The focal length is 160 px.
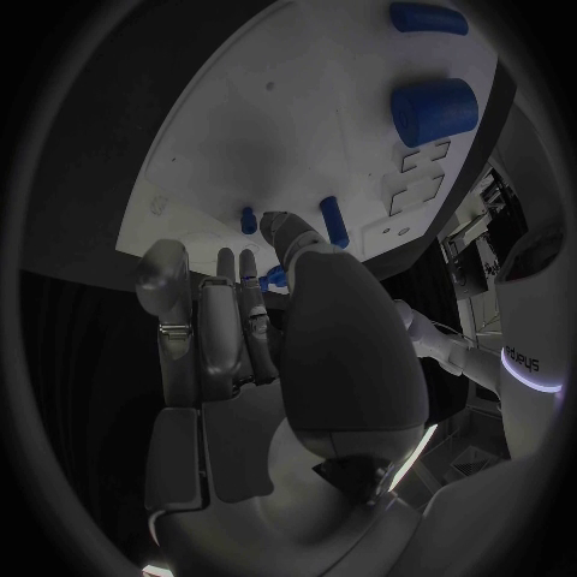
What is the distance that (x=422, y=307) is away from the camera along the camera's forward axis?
116.4 cm

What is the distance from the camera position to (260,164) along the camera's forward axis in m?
0.089

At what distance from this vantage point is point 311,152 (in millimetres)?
89

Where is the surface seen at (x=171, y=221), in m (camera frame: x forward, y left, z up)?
(0.120, 0.102, 0.048)

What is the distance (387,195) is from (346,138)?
0.076m

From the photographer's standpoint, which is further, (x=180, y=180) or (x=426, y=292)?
(x=426, y=292)

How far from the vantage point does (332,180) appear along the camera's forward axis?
115mm

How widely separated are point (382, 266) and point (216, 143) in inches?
20.36

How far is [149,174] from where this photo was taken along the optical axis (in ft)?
0.218

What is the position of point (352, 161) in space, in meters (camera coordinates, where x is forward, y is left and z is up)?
(0.115, -0.058, 0.086)

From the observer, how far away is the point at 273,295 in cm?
42.9

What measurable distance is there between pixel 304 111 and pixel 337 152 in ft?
0.120

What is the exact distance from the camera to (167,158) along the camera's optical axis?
0.064 m

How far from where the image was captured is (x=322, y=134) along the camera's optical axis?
3.13 inches

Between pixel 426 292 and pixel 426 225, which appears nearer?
pixel 426 225

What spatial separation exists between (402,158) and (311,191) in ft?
0.278

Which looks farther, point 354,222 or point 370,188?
point 354,222
